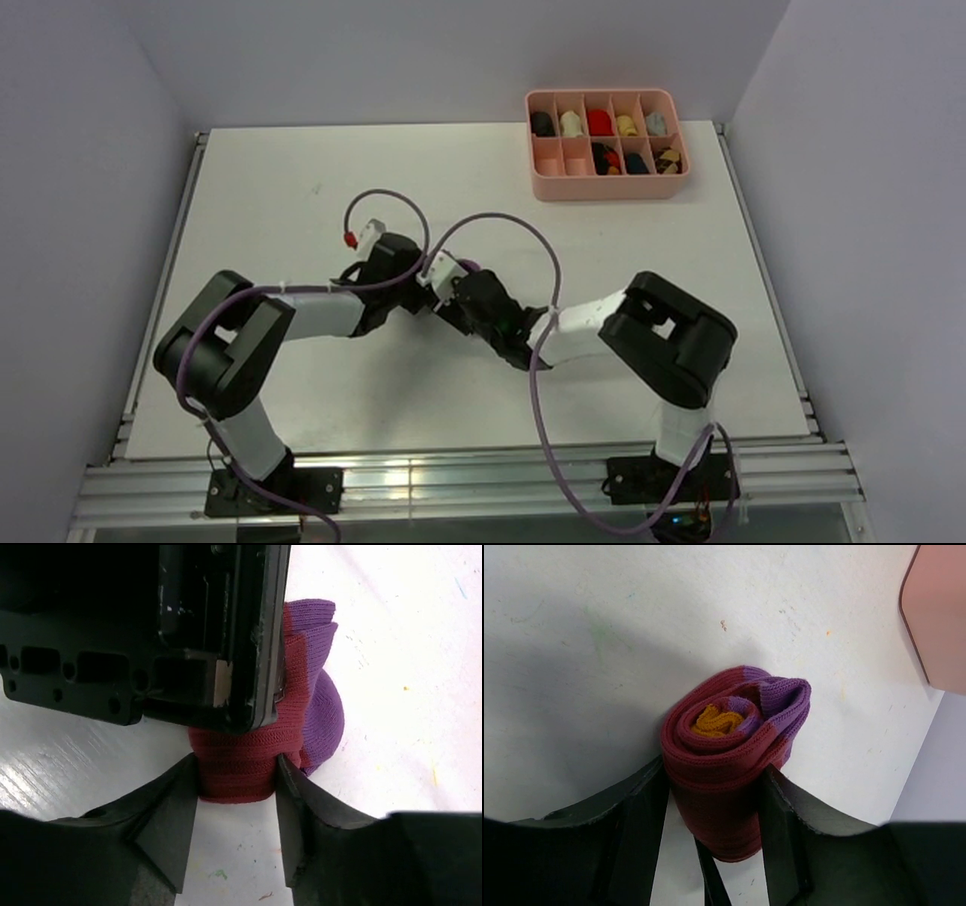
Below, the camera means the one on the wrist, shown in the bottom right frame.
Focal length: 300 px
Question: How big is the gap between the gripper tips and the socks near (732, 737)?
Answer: Roughly 3.2 centimetres

